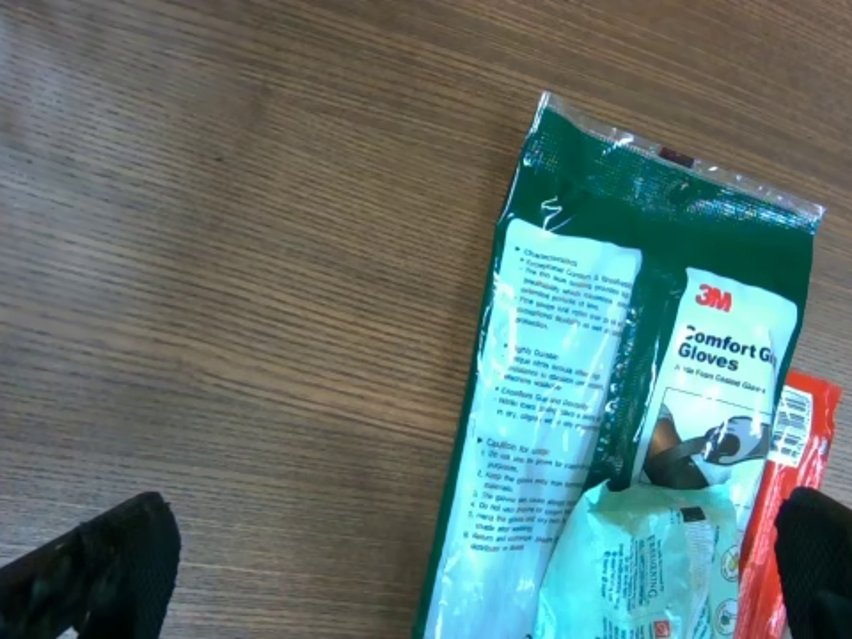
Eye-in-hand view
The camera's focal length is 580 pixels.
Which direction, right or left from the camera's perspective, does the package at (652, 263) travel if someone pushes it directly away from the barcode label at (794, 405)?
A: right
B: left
B
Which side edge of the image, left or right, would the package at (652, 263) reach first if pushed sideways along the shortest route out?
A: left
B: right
B
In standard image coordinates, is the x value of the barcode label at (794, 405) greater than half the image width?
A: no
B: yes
B
